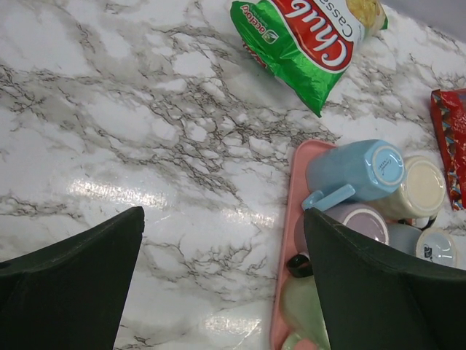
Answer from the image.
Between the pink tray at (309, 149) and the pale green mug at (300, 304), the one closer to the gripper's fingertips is the pale green mug.
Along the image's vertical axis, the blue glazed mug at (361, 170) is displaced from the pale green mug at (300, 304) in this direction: up.
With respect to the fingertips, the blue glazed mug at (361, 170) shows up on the right side of the frame.
